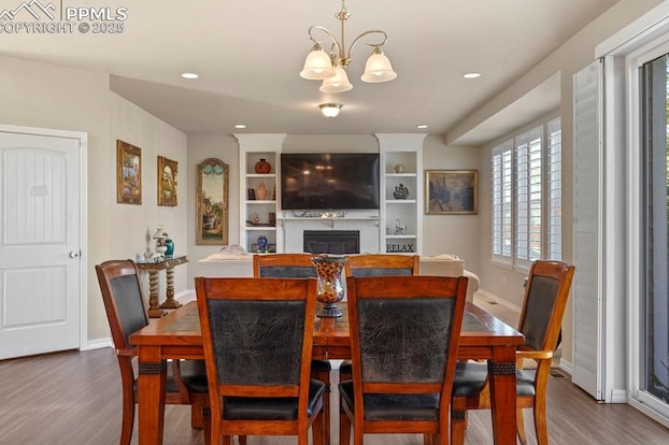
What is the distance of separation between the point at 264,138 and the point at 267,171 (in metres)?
0.56

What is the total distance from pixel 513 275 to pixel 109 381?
5207mm

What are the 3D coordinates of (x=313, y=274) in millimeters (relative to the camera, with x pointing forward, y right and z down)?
(3073, -134, 334)

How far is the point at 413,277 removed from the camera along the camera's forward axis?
1.76 meters

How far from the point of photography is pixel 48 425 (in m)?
2.89

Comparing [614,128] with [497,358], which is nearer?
[497,358]

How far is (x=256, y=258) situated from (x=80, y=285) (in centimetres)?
249

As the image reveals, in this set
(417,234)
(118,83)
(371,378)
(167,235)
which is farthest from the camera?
(417,234)

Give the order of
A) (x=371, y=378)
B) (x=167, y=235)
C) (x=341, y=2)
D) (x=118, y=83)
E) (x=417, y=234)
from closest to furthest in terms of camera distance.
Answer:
(x=371, y=378)
(x=341, y=2)
(x=118, y=83)
(x=167, y=235)
(x=417, y=234)

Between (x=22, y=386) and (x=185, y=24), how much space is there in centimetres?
293

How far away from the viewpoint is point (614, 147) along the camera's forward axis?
3.23 metres

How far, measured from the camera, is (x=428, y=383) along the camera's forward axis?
181 cm

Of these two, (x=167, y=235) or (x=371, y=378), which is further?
(x=167, y=235)

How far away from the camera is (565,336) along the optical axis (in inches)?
154

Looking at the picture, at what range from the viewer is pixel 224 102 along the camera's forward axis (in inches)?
232

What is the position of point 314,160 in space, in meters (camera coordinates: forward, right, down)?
(7.94, -0.33, -1.02)

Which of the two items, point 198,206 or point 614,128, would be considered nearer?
point 614,128

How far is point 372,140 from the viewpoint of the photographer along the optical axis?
819 cm

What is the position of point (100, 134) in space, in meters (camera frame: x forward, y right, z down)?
(4.82, -2.34, -0.88)

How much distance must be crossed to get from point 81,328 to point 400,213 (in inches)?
211

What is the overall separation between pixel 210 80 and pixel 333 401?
11.1 ft

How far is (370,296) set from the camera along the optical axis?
1.75m

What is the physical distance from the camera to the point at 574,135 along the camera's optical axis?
11.9 ft
